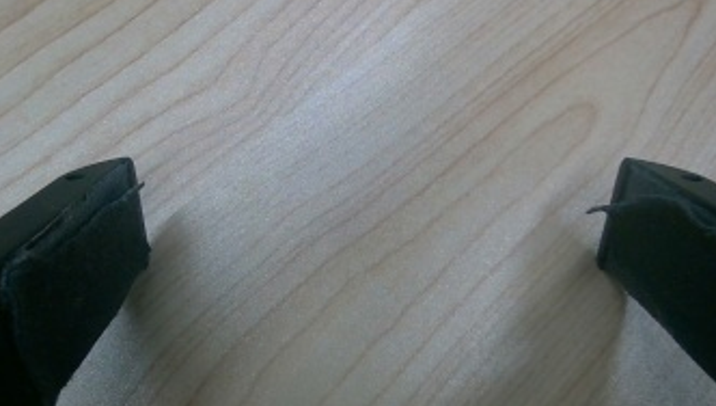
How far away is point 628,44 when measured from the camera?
0.120 meters

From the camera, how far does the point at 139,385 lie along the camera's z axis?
8.5 centimetres

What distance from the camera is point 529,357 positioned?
0.301 feet

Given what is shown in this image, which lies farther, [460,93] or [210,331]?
[460,93]

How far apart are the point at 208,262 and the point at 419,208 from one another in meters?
0.045

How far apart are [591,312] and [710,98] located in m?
0.064

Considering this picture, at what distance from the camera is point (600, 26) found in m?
0.121

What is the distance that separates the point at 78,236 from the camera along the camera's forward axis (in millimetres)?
65

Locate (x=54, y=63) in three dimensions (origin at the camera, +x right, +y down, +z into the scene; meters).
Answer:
(-0.074, -0.034, 0.108)

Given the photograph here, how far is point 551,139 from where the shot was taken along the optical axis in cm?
10.9

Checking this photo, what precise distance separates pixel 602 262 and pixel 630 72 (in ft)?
0.168

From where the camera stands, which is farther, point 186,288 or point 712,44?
point 712,44

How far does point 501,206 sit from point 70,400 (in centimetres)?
9.2

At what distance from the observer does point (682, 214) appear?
0.068 meters

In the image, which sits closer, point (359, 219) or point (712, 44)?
point (359, 219)

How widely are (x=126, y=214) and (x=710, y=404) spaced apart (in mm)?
111

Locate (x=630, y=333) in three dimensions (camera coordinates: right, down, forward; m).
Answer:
(0.053, 0.025, 0.095)

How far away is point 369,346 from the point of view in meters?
0.090

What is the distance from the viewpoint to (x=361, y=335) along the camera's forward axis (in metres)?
0.091

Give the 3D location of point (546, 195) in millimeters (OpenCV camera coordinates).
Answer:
(41, -2, 104)

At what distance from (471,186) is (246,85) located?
5.7cm
